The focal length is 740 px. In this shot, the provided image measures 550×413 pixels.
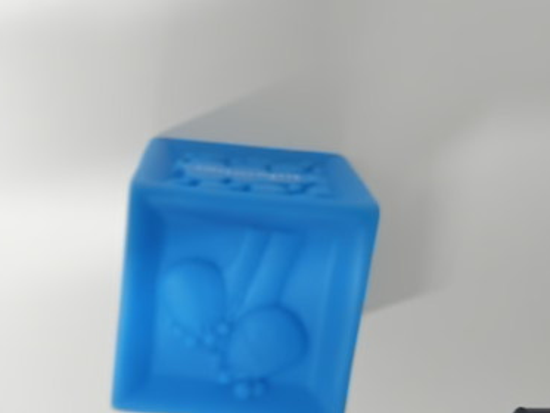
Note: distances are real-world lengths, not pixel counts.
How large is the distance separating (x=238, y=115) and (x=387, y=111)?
0.132ft

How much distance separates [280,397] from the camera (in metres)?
0.17

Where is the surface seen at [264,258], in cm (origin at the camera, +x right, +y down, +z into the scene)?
(-0.2, 1.1, 16.3)

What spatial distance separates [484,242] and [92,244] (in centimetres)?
11.1

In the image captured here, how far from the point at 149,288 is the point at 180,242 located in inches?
0.49

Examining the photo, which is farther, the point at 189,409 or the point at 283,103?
the point at 283,103

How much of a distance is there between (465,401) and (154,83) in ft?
0.43

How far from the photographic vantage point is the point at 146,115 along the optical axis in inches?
7.88

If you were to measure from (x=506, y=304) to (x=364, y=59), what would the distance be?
0.08 meters

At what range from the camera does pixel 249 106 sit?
20.1 centimetres

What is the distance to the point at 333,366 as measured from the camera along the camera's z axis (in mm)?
168

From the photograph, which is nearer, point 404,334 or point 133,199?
point 133,199

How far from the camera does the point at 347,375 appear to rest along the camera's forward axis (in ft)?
0.55

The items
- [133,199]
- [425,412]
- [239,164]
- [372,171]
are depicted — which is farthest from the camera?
[425,412]

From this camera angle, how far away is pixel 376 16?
0.20 m

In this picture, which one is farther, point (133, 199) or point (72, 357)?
point (72, 357)

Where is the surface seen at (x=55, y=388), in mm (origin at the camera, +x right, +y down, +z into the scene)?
(-66, 54, 219)

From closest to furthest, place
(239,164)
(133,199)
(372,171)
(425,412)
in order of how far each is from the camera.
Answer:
(133,199) → (239,164) → (372,171) → (425,412)

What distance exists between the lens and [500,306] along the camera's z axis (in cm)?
22.1

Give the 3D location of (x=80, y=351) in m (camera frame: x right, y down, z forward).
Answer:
(-0.057, 0.043, 0.216)

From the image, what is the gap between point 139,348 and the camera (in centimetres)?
16.5

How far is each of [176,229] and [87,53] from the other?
0.06m

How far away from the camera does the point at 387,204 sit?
0.21 m
